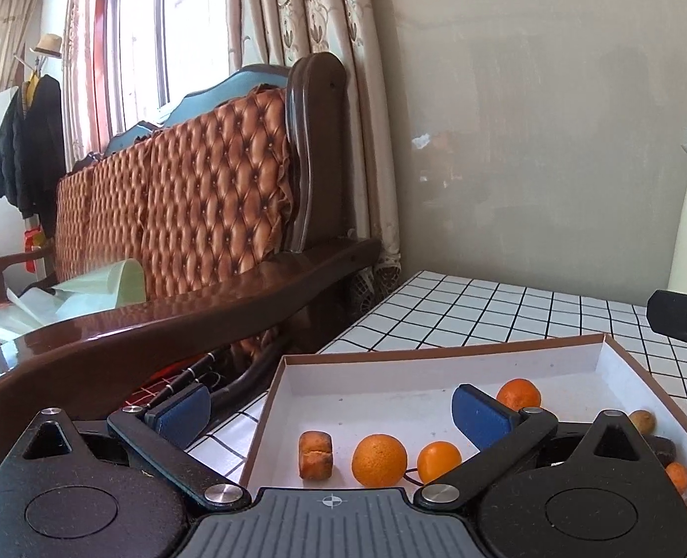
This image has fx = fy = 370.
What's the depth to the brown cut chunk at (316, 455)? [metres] 0.231 metres
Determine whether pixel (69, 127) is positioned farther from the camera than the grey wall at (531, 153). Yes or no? yes
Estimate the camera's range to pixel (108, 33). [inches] 50.2 inches
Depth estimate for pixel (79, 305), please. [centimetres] 89.2 centimetres
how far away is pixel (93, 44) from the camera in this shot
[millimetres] 1234 millimetres
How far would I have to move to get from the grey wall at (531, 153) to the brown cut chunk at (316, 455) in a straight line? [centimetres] 53.5 centimetres
